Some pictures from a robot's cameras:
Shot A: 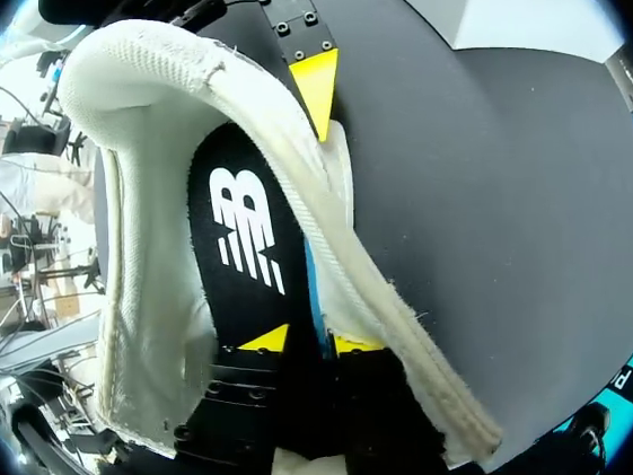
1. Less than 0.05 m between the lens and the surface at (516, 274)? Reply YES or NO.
NO
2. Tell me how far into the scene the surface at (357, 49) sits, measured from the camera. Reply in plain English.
The depth is 0.120 m.
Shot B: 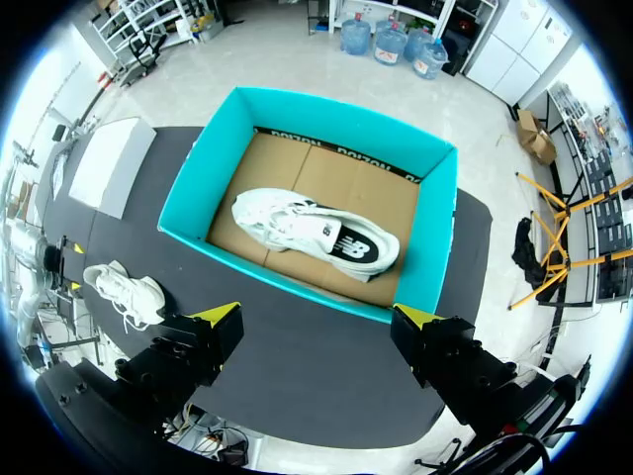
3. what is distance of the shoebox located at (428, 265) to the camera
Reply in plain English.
I'd estimate 0.282 m.
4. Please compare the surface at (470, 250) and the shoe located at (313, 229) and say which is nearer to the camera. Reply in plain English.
The shoe located at (313, 229) sits closer.
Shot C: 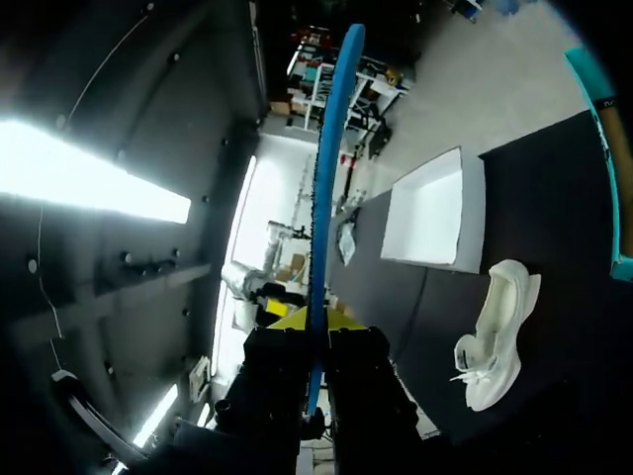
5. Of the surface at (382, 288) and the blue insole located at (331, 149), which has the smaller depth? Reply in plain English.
Should be the blue insole located at (331, 149).
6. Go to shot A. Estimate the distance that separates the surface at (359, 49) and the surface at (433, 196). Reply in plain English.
Around 0.108 m.
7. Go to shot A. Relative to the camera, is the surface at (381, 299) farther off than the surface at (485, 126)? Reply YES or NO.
NO
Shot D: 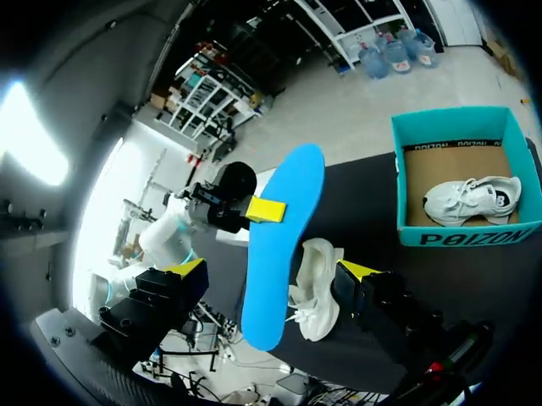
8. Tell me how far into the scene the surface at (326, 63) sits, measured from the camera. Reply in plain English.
I'd say 2.513 m.
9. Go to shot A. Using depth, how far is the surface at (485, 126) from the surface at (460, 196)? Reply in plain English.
Somewhere around 0.049 m.
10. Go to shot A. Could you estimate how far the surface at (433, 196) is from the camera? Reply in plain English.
I'd say 0.114 m.
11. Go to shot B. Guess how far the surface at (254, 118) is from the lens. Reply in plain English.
Roughly 0.380 m from the viewpoint.
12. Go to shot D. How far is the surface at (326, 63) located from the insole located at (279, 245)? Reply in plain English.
3.603 m or so.
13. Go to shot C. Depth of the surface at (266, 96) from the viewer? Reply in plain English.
It's 3.997 m away.
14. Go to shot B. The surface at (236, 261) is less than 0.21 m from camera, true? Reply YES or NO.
NO
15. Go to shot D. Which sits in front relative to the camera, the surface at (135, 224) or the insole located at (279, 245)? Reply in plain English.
Looks like the insole located at (279, 245).
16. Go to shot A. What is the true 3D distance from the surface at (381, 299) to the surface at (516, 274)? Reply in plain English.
Somewhere around 0.096 m.
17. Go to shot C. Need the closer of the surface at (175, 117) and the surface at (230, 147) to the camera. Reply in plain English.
Closer: the surface at (175, 117)
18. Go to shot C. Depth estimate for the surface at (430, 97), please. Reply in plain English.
I'd say 1.904 m.
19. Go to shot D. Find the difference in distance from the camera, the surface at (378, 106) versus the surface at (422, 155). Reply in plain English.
About 1.064 m further away.
